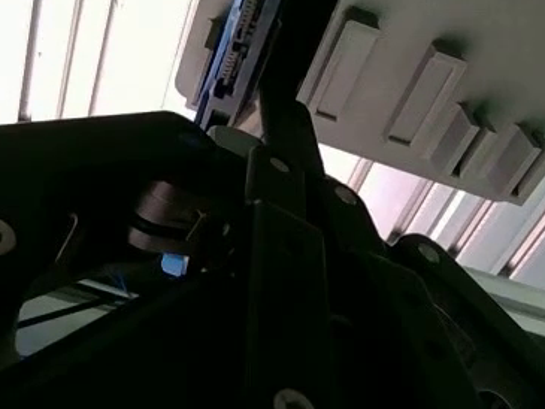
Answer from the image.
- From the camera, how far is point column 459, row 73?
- approx. 29.9 cm
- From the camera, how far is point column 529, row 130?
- approx. 32.5 cm
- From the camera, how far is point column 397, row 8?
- approx. 28.9 cm
